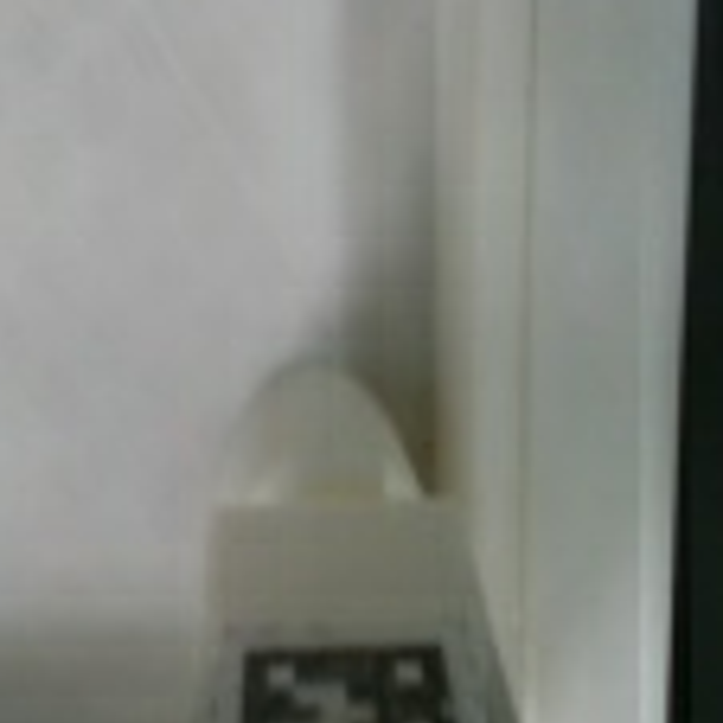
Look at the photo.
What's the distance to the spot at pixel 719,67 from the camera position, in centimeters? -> Roughly 16.0 cm from the viewpoint.
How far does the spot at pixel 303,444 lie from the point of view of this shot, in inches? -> I'd say 5.6 in.
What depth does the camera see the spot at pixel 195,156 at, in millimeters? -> Maybe 148 mm.
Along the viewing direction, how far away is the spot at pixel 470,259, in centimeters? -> Around 13.1 cm.
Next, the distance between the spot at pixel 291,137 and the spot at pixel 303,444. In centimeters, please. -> Roughly 2.6 cm in a straight line.
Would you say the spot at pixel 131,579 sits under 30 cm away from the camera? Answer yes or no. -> Yes.
